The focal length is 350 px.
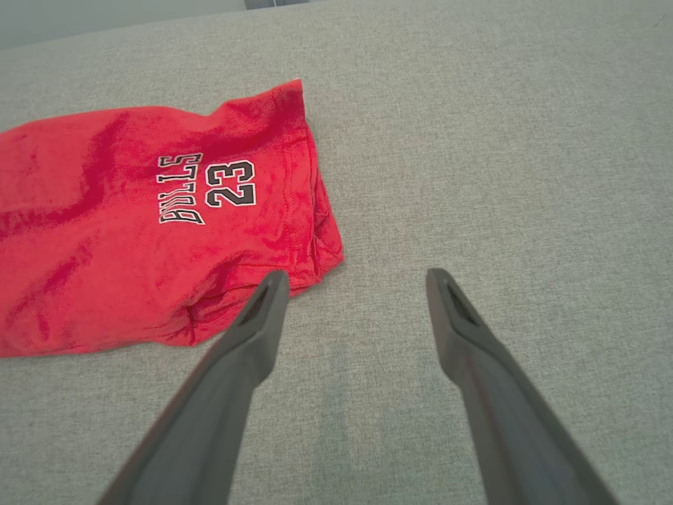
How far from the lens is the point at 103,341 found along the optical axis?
192mm

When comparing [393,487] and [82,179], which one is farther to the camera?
[82,179]

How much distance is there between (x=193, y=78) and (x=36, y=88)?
153 millimetres

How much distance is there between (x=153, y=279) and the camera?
187 millimetres

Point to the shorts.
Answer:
[71,246]

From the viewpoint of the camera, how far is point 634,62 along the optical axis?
281 mm

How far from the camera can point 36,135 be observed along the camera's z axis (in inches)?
8.06

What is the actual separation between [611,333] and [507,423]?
0.195 metres

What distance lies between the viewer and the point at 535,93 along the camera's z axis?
267mm

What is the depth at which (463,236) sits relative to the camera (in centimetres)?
22.4

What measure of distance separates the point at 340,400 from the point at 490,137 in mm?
210

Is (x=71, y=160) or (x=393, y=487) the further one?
(x=71, y=160)

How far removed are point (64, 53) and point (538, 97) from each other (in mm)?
443

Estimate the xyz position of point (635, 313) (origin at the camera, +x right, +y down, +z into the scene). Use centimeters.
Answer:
(18.5, 3.8, 20.5)

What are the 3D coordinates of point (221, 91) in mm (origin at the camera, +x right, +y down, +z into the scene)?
(-94, -132, 282)

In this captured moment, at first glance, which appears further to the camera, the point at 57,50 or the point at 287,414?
the point at 57,50

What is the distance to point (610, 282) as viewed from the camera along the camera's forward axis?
211 millimetres

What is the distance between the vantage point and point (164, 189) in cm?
22.9
